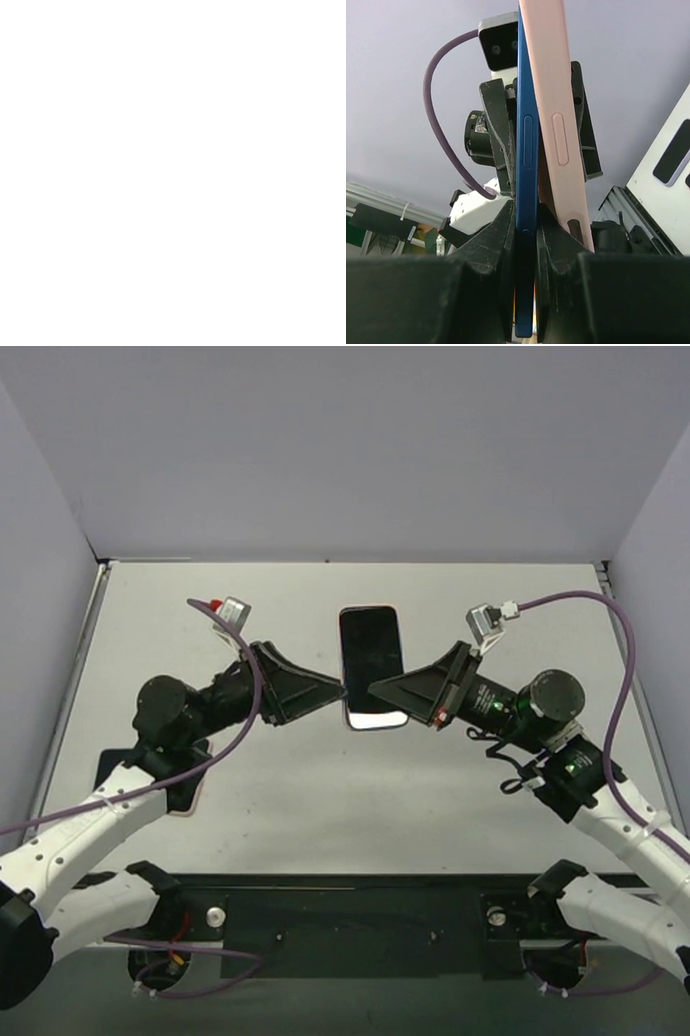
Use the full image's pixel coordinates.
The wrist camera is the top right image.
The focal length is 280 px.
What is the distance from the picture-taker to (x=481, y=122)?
33.7cm

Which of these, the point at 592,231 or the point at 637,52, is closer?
the point at 592,231

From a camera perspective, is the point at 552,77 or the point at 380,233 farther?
the point at 380,233

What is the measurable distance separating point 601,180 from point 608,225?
302mm

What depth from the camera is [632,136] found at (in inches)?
30.05

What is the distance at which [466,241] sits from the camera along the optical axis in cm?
53.6

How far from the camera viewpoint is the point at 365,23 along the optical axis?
64.4 cm

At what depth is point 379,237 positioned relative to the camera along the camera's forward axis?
2.962 m

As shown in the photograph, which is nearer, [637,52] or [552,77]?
[552,77]

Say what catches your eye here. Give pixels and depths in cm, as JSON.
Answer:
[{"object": "blue phone", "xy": [525, 180], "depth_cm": 9.9}]

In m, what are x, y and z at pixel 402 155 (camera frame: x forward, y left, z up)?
(0.771, 0.310, 0.045)

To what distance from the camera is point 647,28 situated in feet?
2.153

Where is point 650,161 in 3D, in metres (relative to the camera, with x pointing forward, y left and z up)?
(0.695, -0.336, 0.026)

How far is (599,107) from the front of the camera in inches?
28.80

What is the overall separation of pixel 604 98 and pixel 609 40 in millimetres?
140

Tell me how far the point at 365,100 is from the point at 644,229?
29.00 inches

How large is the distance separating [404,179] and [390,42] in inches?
13.84

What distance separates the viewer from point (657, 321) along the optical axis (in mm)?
29
